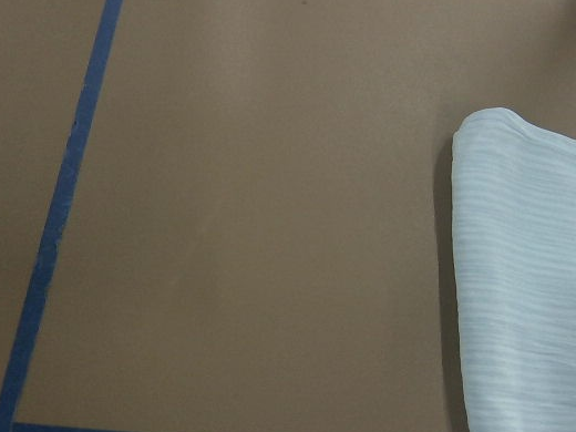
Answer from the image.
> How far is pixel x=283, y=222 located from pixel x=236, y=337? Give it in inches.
2.8 in.
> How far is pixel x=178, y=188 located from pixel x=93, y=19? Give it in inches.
4.8 in.
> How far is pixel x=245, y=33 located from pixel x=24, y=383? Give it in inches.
9.4 in.
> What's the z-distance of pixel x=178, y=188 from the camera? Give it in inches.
11.5 in.
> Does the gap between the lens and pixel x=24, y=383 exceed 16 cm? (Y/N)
Y.
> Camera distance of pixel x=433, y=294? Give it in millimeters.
304 mm.
